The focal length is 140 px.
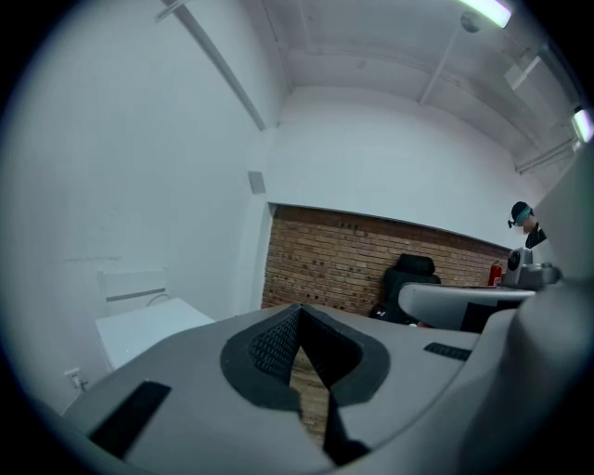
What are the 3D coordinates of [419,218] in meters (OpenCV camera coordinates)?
(1.096, -0.161, 1.041)

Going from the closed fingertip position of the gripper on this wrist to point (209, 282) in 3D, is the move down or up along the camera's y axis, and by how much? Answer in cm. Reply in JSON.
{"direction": "down", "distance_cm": 28.4}

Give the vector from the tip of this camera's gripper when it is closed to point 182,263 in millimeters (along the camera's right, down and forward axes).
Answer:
(-677, 107, 558)

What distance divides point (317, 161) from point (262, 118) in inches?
25.64

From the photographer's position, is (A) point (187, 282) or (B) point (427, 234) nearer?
(A) point (187, 282)

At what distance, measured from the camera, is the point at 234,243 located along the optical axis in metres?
1.139

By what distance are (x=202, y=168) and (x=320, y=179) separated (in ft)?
3.065

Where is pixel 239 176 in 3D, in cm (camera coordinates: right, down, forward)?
(-47.9, -48.9, 105.3)

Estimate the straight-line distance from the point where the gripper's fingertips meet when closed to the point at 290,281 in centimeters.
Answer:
134.8

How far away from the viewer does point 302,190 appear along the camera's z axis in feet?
4.061

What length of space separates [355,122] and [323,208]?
1001 mm

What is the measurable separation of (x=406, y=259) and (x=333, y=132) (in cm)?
140.0

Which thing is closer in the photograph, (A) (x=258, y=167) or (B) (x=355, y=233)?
(A) (x=258, y=167)

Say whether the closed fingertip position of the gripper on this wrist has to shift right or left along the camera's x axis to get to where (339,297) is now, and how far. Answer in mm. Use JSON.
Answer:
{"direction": "right", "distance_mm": 391}

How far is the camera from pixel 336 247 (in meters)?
1.315

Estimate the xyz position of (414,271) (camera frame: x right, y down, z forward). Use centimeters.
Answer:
(101.8, 31.0, 100.9)

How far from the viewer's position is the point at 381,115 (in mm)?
1115

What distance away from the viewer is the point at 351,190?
116.1cm

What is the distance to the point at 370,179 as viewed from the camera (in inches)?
44.54

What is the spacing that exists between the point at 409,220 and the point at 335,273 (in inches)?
33.30

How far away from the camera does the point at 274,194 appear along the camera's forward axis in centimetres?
128.3

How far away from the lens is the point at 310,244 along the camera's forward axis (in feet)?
4.481

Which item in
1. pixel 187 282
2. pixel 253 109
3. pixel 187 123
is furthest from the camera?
pixel 253 109

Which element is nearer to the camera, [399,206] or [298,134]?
[399,206]

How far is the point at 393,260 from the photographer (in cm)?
119.9

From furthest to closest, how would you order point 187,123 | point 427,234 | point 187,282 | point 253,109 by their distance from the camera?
point 427,234
point 253,109
point 187,282
point 187,123

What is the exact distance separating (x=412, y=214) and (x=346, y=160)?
0.779m
